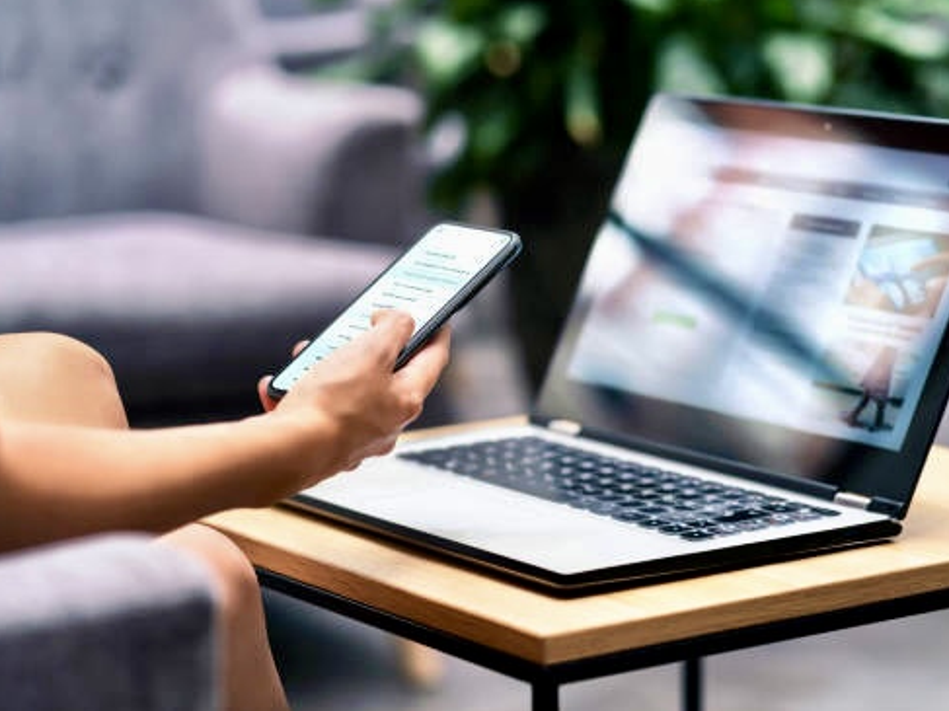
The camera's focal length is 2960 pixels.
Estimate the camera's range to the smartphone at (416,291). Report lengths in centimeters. 153.4cm
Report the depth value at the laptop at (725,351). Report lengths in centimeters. 167.5cm
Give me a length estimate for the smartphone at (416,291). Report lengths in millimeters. 150mm
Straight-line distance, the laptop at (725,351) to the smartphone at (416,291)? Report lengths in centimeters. 22.5cm
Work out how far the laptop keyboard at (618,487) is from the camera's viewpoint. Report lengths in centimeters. 158.6cm
